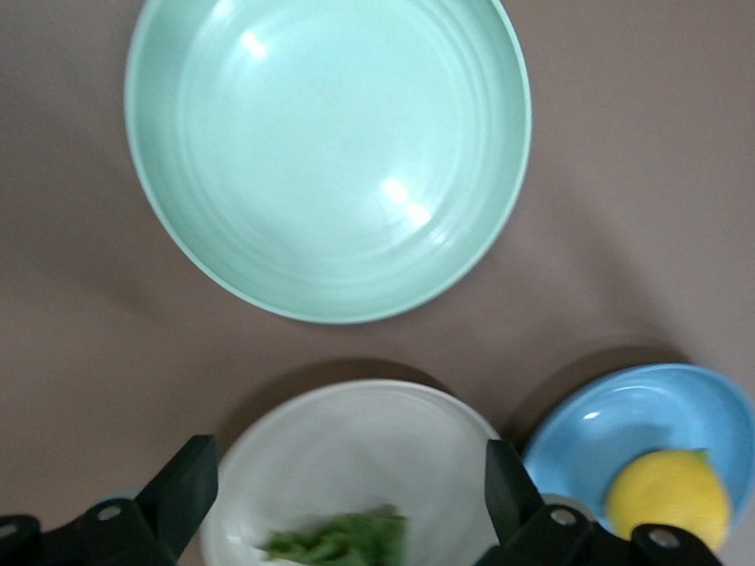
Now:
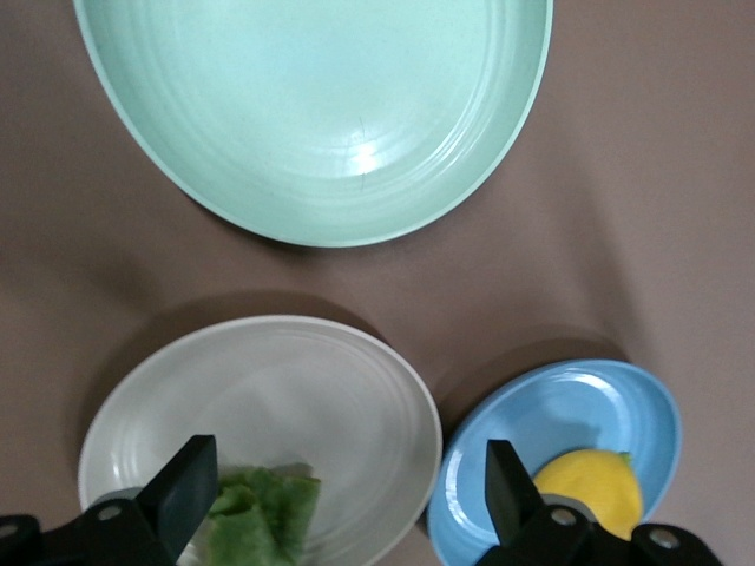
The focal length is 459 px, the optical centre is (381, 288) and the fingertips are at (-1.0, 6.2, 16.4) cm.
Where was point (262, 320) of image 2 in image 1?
[327, 389]
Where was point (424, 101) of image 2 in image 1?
[430, 173]
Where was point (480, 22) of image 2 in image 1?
[467, 95]
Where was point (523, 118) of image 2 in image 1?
[521, 170]
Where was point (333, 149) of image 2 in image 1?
[360, 233]
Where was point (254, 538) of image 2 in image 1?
out of view
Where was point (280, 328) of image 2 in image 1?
[344, 392]
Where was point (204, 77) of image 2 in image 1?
[243, 201]
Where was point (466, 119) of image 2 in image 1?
[471, 179]
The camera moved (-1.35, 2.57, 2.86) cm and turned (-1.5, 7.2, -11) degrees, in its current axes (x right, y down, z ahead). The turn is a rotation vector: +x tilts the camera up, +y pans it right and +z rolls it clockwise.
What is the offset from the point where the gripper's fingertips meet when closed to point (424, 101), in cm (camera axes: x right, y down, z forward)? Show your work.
Same point in image 1: (430, 173)
Lens distortion: small
With the camera's turn undone = (430, 173) rotated by (1.5, -7.2, 11) degrees = (395, 167)
Shift in y = 167 - 101 = 66 px
Pixels from centre = 167 - 288 = -121 px
Depth = (focal length * move down - pixels from centre * move ahead) / shift = (459 * 2.57 - (-121) * 2.86) / 66 = (1179.63 - (-346.06)) / 66 = 1525.69 / 66 = 23.1 cm
Right of the camera = (x - centre x) * depth / focal length = (424 - 381) * 23.1 / 459 = 2.2 cm
Down from the camera = (y - centre y) * depth / focal length = (101 - 288) * 23.1 / 459 = -9.4 cm
From the fingertips = (right, down, depth) - fingertips = (2.2, -9.4, 23.1) - (-1.0, 6.2, 16.4) = (3.2, -15.6, 6.7) cm
Is that point where the fingertips would close? no
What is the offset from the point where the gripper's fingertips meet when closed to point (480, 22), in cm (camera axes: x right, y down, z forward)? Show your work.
Same point in image 1: (467, 95)
Lens distortion: small
With the camera's turn undone = (467, 95) rotated by (1.5, -7.2, 11) degrees = (445, 99)
Shift in y = 99 - 22 = 77 px
Pixels from centre = 99 - 288 = -189 px
Depth = (focal length * move down - pixels from centre * move ahead) / shift = (459 * 2.57 - (-189) * 2.86) / 77 = (1179.63 - (-540.54)) / 77 = 1720.17 / 77 = 22.3 cm
Right of the camera = (x - centre x) * depth / focal length = (480 - 381) * 22.3 / 459 = 4.8 cm
Down from the camera = (y - centre y) * depth / focal length = (22 - 288) * 22.3 / 459 = -12.9 cm
From the fingertips = (right, down, depth) - fingertips = (4.8, -12.9, 22.3) - (-1.0, 6.2, 16.4) = (5.8, -19.1, 5.9) cm
Is that point where the fingertips would close? no
